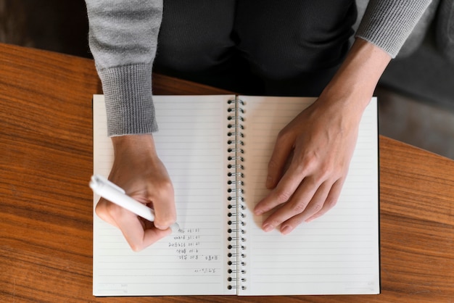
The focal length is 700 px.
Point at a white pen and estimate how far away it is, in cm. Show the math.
Pixel: (123, 198)
Edge pixels: (91, 180), (180, 230)
Size in the image = √((180 − 91)² + (230 − 180)²) = 102 px
Real size ≈ 9.2 cm
Distance from the camera = focal length × real size / size in the image = 700 × 9.2 / 102 = 63.1 cm
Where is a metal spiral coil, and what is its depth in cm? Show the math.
Pixel: (236, 196)
Edge pixels: (236, 99), (236, 288)
Size in the image = 288 − 99 = 189 px
Real size ≈ 20.7 cm
Distance from the camera = focal length × real size / size in the image = 700 × 20.7 / 189 = 76.7 cm
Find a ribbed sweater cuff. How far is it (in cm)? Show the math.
Pixel: (128, 99)
Edge pixels: (124, 66), (133, 133)
Size in the image = √((133 − 124)² + (133 − 66)²) = 68 px
Real size ≈ 7.0 cm
Distance from the camera = focal length × real size / size in the image = 700 × 7.0 / 68 = 72.1 cm
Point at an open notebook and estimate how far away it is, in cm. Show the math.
Pixel: (228, 210)
Edge pixels: (95, 197), (378, 223)
Size in the image = √((378 − 95)² + (223 − 197)²) = 284 px
Real size ≈ 31.1 cm
Distance from the camera = focal length × real size / size in the image = 700 × 31.1 / 284 = 76.7 cm
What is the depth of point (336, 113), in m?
0.727
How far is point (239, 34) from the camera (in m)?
0.780
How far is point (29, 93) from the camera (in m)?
0.783
